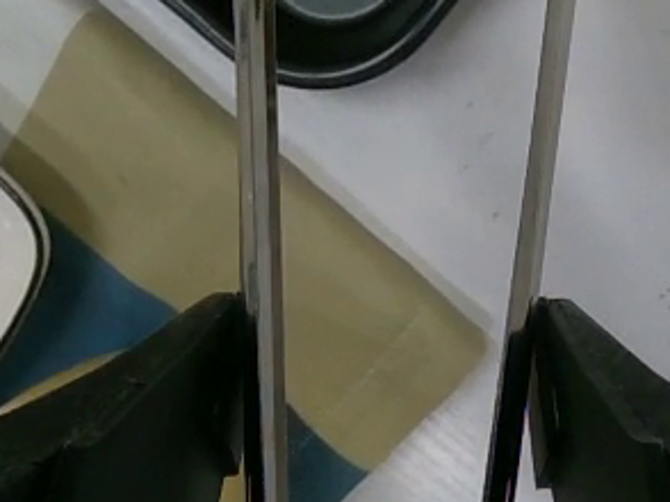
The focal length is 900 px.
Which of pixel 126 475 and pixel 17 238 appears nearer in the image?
pixel 126 475

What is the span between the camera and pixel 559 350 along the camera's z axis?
124 mm

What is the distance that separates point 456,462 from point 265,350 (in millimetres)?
164

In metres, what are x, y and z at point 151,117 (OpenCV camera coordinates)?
(-0.052, -0.038, 0.261)

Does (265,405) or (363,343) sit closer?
(265,405)

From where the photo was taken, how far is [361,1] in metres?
0.249

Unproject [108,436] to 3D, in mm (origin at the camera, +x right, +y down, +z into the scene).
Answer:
(-22, 18, 93)

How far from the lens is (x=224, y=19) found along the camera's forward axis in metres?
0.242

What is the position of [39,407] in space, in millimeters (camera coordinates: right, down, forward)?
(-32, 17, 101)

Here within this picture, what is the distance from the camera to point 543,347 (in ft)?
0.448

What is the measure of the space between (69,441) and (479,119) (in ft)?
0.606

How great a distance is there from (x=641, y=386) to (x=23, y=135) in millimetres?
220

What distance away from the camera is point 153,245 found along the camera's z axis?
0.275m

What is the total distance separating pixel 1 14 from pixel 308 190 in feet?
0.331

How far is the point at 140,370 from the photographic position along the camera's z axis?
11.3 cm

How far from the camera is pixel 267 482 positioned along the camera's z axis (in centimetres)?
13.1

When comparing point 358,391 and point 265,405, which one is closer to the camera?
point 265,405

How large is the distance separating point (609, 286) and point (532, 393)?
12.4cm

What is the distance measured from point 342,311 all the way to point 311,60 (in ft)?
0.246

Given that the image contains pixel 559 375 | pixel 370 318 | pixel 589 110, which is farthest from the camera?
pixel 370 318

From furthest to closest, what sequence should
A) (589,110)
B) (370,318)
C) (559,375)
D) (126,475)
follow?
(370,318), (589,110), (559,375), (126,475)

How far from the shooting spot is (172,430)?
11.4 centimetres

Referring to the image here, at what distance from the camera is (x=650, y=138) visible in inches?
9.60
